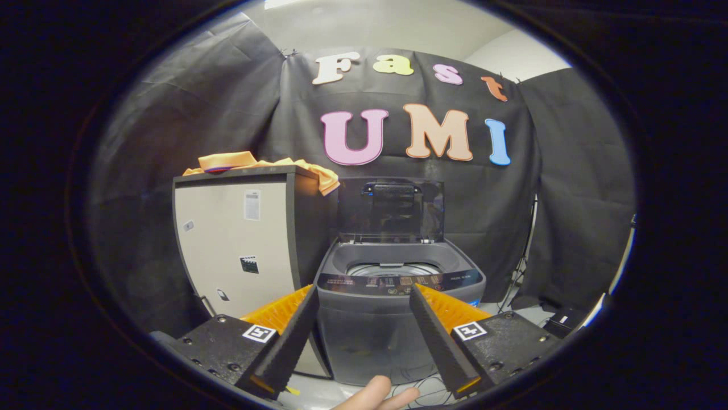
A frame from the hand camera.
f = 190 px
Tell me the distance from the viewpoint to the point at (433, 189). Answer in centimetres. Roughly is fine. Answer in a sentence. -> The camera is separated from the point at (433, 189) by 58 cm.
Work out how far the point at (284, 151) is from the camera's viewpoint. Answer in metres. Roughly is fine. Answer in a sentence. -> The depth of the point at (284, 151) is 0.78 m.
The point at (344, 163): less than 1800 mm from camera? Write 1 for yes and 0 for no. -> 1
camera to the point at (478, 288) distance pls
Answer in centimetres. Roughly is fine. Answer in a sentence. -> In this image, the depth of the point at (478, 288) is roughly 30 cm.
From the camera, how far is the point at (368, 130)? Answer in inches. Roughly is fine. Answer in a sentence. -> The range from the camera to the point at (368, 130) is 29 in.
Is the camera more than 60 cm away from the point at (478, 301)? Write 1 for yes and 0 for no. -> 0
